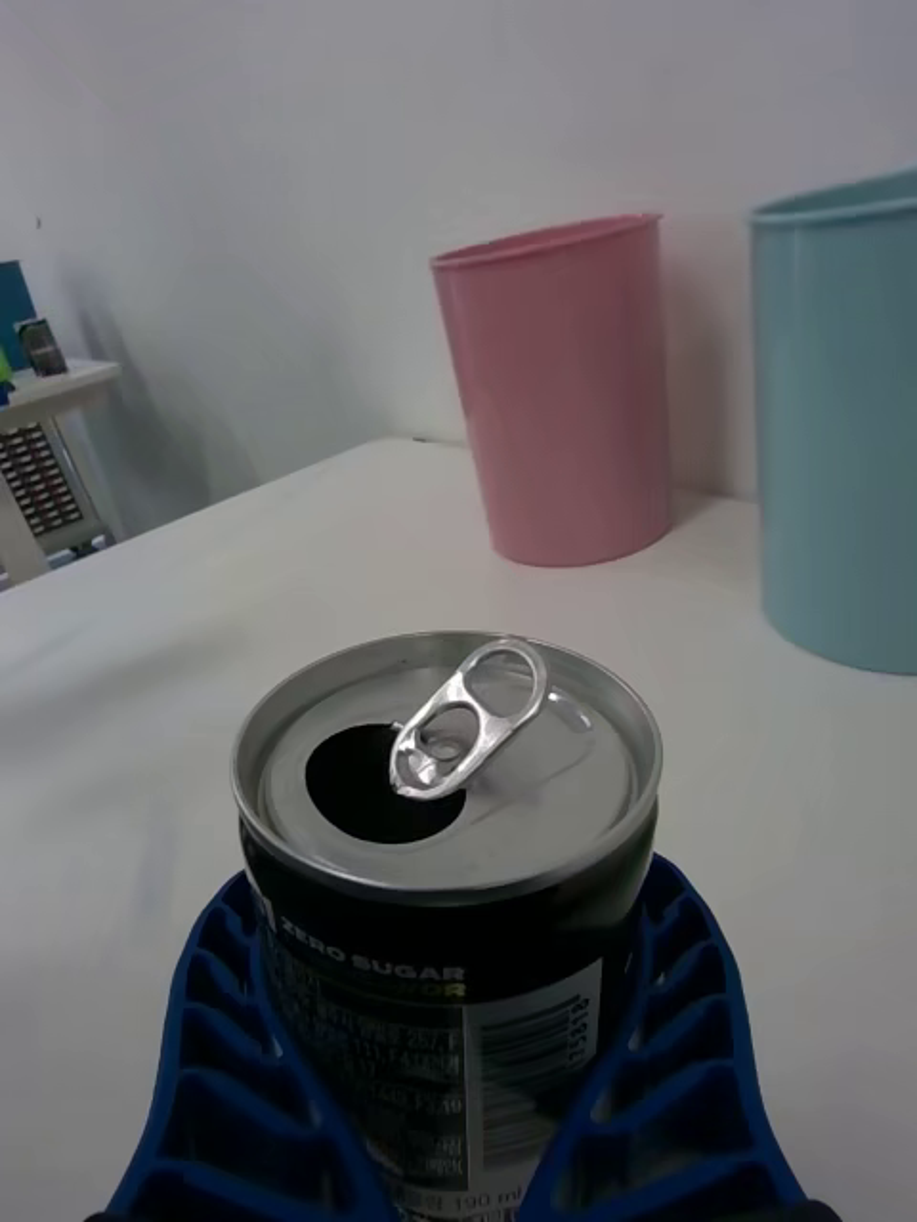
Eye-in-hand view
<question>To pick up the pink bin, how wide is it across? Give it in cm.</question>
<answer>14.1</answer>
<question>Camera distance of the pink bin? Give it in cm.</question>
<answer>49.2</answer>
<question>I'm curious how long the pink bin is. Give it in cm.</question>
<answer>26.6</answer>
